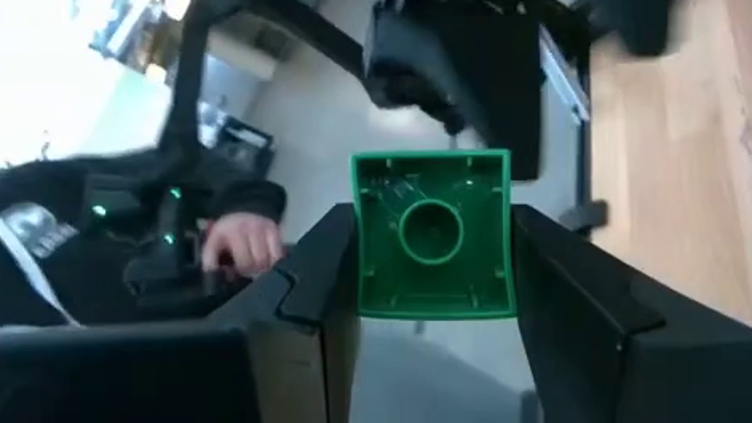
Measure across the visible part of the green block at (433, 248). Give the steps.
Physical size ≈ 3.2 cm
Opposite edges: (430, 151), (436, 319)
Size in the image = √((436 − 430)² + (319 − 151)²) = 168 px
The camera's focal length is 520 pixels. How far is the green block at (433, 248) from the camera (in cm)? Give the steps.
Depth = focal length × physical size ÷ size in the image = 520 × 3.2 ÷ 168 = 9.9 cm
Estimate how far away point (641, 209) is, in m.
0.46
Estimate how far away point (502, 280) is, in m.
0.10
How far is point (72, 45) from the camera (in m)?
2.96
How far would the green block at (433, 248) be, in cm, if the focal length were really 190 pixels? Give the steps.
Depth = focal length × physical size ÷ size in the image = 190 × 3.2 ÷ 168 = 3.6 cm
